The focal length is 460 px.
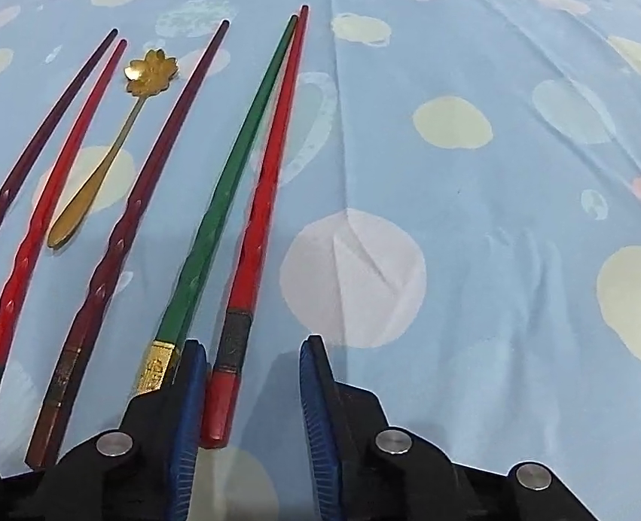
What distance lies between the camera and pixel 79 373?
12.3 cm

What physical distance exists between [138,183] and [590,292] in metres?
0.17

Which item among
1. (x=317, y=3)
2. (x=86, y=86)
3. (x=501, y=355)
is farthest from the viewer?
(x=317, y=3)

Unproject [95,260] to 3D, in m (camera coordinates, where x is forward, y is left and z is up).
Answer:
(0.148, 0.077, -0.001)

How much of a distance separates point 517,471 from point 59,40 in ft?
1.06

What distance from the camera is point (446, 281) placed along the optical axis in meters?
0.14

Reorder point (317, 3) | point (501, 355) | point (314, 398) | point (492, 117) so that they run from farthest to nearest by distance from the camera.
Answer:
1. point (317, 3)
2. point (492, 117)
3. point (501, 355)
4. point (314, 398)

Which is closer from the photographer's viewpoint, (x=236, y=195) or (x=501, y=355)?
(x=501, y=355)

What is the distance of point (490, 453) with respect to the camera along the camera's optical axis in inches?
4.40

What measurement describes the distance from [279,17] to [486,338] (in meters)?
0.21

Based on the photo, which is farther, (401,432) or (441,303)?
(441,303)

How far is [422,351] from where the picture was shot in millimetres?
130

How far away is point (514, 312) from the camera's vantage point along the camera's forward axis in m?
0.14

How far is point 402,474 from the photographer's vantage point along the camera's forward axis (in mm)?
71

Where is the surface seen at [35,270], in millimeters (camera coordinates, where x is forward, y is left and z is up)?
(146, 102, -5)

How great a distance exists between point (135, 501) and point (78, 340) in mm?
80

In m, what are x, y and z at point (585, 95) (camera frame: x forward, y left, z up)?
(0.201, -0.139, 0.081)

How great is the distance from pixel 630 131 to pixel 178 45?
0.24 m

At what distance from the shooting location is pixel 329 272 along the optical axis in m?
0.15

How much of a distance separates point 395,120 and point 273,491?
0.15 meters

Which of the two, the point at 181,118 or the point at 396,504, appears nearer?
the point at 396,504

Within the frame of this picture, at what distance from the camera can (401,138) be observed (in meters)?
0.18

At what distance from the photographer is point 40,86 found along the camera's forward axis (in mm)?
216
